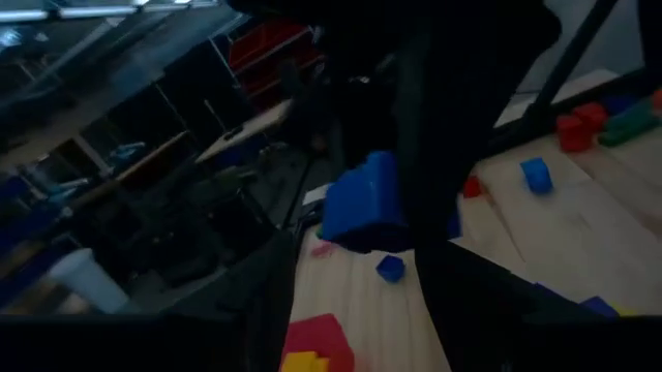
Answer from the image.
**Question:** need width of the red block seen at <592, 113>
Use cm. Answer in a sentence.
**Answer:** A gripper closing on the red block seen at <592, 113> needs an opening of about 5.2 cm.

**Question:** Work out how far the blue block seen at <534, 166> is from the red block seen at <592, 113>. Use cm. Reply in plain English.
**Answer:** Straight-line distance, the blue block seen at <534, 166> to the red block seen at <592, 113>: 16.7 cm.

